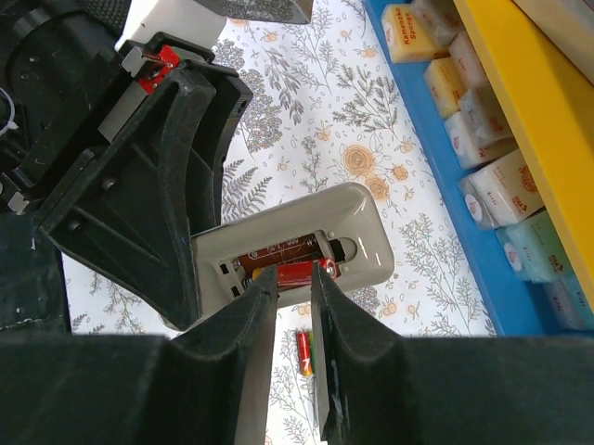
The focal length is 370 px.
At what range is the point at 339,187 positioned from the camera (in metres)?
0.158

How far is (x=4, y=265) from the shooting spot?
1.141ft

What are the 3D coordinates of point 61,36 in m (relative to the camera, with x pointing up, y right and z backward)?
(0.077, -0.096, -0.146)

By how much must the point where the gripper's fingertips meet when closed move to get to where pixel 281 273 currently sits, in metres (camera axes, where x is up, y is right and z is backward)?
(-0.003, -0.006, -0.018)

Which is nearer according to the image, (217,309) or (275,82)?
(217,309)

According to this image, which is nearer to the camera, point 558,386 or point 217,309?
point 558,386

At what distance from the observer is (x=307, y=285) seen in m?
0.169

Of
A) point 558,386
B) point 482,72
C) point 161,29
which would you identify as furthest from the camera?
point 482,72

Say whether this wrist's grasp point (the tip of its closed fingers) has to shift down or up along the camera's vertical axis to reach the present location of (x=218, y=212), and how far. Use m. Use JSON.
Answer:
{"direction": "up", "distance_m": 0.027}

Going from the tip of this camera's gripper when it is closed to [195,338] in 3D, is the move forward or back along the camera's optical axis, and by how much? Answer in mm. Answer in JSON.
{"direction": "back", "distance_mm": 74}

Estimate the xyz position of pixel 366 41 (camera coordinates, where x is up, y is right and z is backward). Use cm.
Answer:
(24.8, 9.2, -48.5)

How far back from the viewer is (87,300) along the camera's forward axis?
352 millimetres

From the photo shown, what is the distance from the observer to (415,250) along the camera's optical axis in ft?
1.414

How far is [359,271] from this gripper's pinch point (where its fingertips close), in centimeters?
3.1

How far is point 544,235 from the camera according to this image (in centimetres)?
38.8

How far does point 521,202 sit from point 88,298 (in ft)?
1.505

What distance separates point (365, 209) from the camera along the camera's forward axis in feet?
0.510

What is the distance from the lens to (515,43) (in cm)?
34.1

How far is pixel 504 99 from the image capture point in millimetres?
331

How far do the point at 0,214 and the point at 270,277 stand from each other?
0.365 m

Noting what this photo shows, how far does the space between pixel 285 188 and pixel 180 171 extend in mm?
264

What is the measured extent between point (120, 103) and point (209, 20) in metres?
0.052

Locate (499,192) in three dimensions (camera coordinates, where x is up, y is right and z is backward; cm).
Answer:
(3.7, 22.0, -39.3)

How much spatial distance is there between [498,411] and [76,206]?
16.8 cm

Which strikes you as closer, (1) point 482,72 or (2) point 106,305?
(2) point 106,305

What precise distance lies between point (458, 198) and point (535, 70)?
0.156 metres

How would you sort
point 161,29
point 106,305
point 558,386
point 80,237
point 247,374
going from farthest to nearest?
1. point 106,305
2. point 80,237
3. point 161,29
4. point 247,374
5. point 558,386
